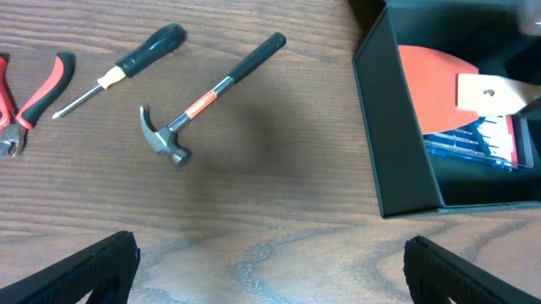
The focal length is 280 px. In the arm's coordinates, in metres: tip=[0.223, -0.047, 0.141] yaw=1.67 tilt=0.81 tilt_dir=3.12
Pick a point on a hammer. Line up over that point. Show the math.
Hammer: pixel (161, 138)
Where the gripper would land: (249, 250)
Error right in the picture: about -0.083 m
Error up in the picture: about 0.095 m
Picture right, in the arm's axes = (cos(yaw), sin(yaw)) = (cos(1.67), sin(1.67)) = (-0.099, 0.995)
Picture up, in the arm's axes = (-sin(yaw), cos(yaw)) = (-0.995, -0.099)
Move = error right * picture right + error up * picture up = -0.083 * (-0.099, 0.995) + 0.095 * (-0.995, -0.099) = (-0.086, -0.092) m
New position = tip + move = (0.223, -0.047) + (-0.086, -0.092) = (0.137, -0.139) m
Distance to move = sqrt((-0.086)^2 + (-0.092)^2) = 0.126 m
Lined up to begin with (within 0.02 m)? 0.126 >= 0.02, so no
